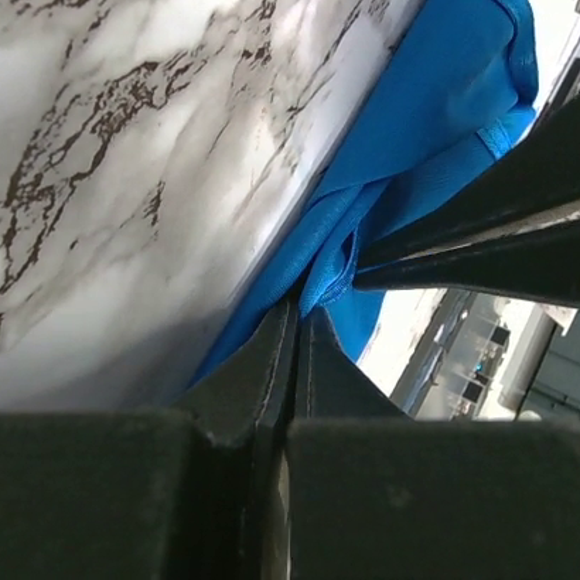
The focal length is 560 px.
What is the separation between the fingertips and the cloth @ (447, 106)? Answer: 2.8 inches.
